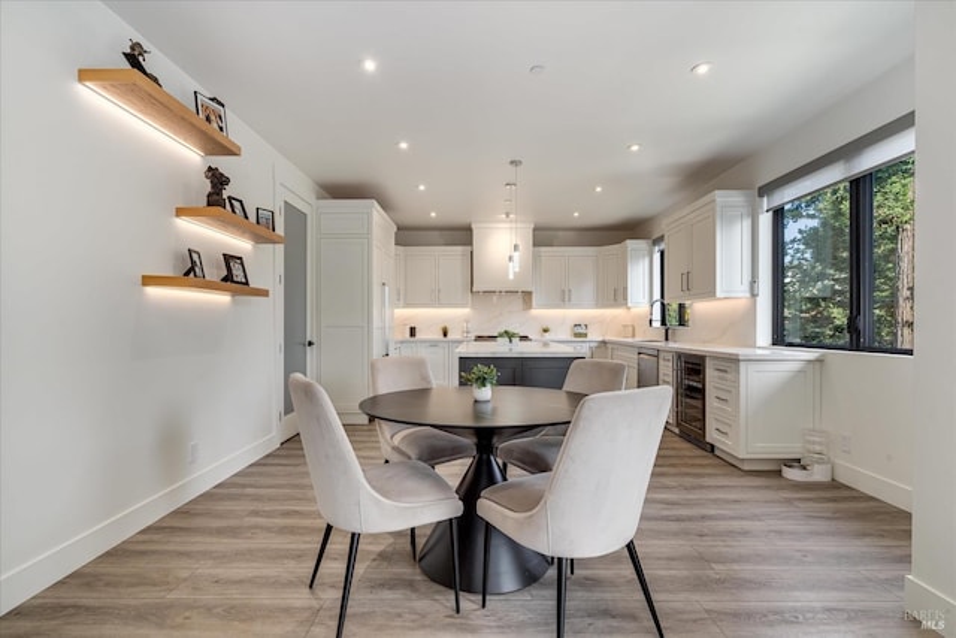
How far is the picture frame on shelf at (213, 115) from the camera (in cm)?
286.9
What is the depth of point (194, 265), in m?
2.79
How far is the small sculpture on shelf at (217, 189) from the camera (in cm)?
291.8
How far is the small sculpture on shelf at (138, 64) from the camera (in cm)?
220.3
